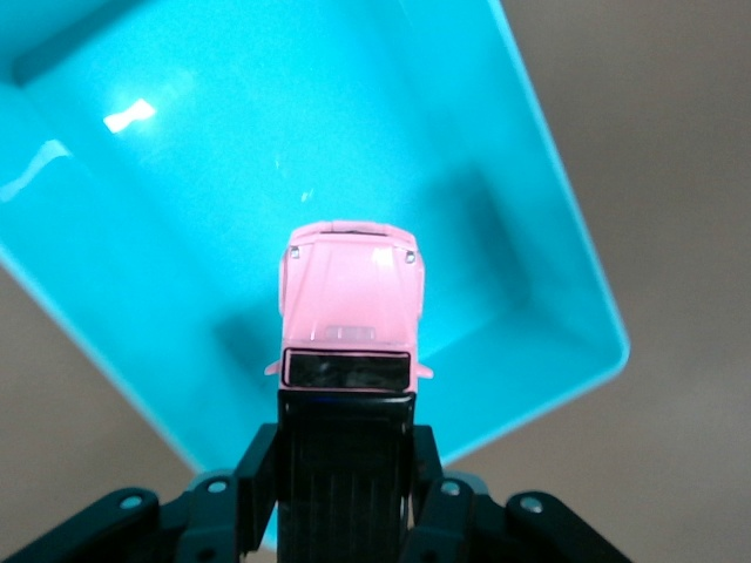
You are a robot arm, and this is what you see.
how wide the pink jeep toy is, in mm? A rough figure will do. About 50 millimetres.
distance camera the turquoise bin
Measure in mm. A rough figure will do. About 251 millimetres.
